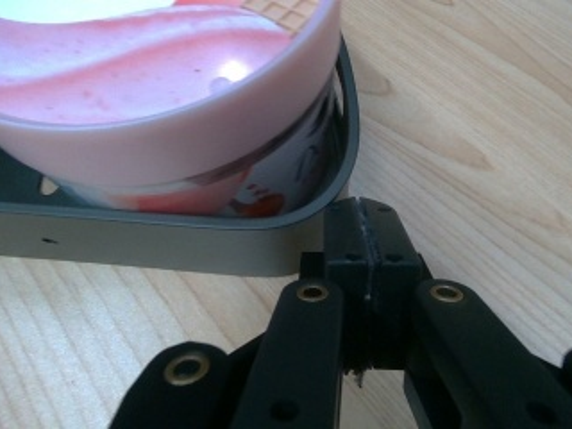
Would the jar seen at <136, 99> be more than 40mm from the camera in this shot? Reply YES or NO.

YES

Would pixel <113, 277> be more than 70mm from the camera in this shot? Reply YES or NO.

YES

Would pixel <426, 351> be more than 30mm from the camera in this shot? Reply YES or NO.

YES

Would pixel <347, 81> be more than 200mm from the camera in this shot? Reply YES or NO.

NO

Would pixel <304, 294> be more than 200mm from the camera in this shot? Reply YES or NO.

NO

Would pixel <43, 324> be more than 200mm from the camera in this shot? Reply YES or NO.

NO

